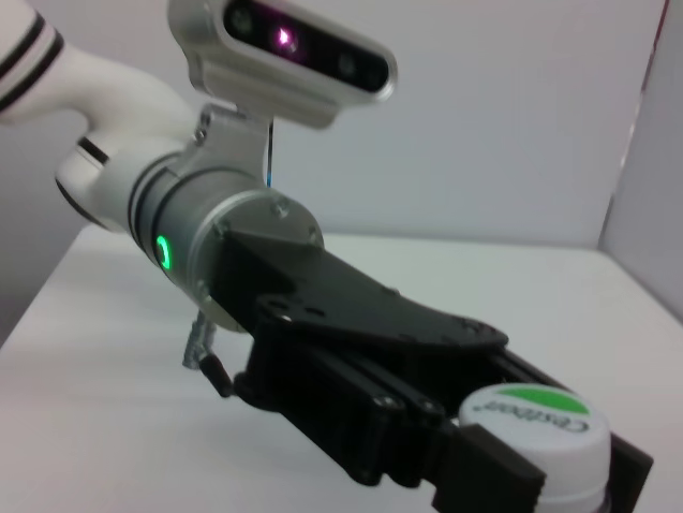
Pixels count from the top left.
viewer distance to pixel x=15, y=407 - 0.431 m.
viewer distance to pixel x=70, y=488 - 0.373 m.
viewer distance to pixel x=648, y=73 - 0.710 m.
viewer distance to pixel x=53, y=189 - 0.701 m.
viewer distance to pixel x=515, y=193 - 0.761 m.
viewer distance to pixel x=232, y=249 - 0.172 m.
